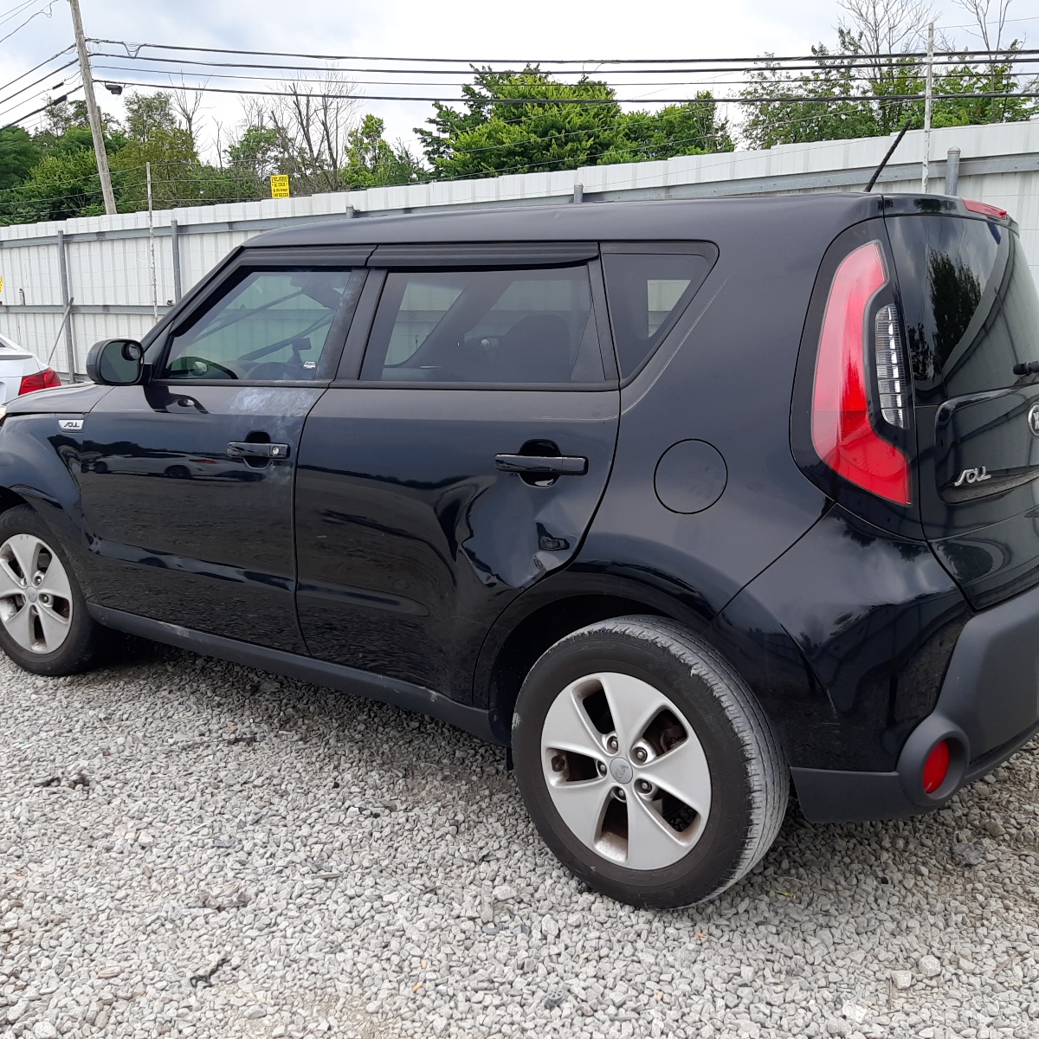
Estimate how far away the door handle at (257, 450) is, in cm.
292.9
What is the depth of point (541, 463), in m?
2.319
